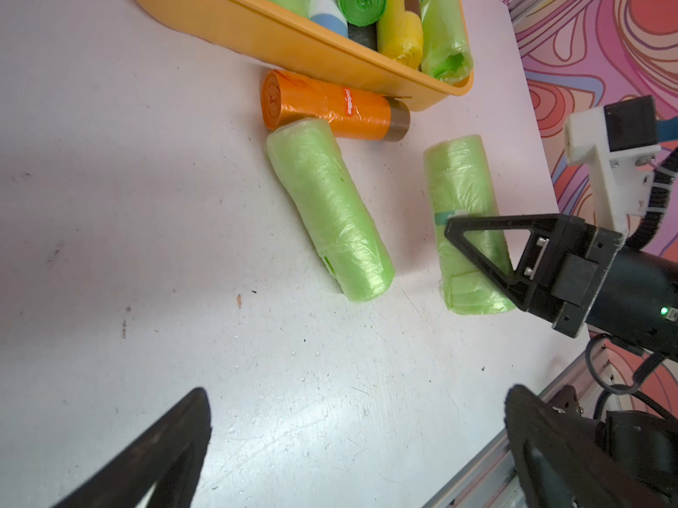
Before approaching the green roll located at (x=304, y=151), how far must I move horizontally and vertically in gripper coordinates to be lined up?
left 3.7 cm, up 4.1 cm
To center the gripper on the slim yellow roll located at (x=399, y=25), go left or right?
right
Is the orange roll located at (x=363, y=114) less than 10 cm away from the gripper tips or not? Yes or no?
no
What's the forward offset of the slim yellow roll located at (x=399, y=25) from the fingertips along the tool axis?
approximately 26.3 cm
